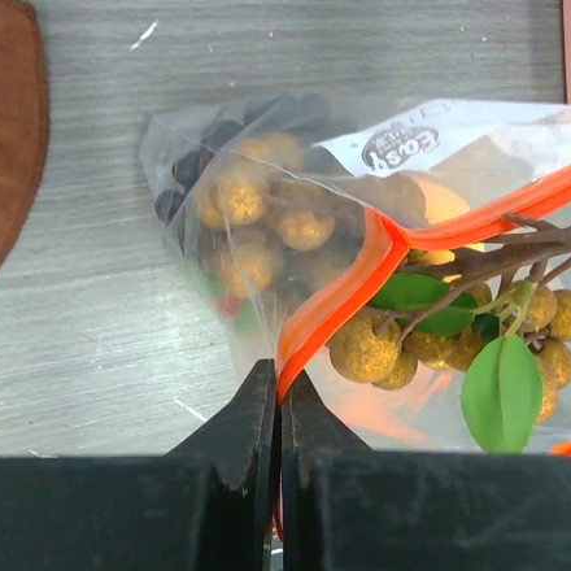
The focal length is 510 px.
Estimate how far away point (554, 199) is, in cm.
12.7
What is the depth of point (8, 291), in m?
0.326
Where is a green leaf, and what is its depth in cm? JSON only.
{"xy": [504, 382], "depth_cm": 15.6}
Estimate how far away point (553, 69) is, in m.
0.416
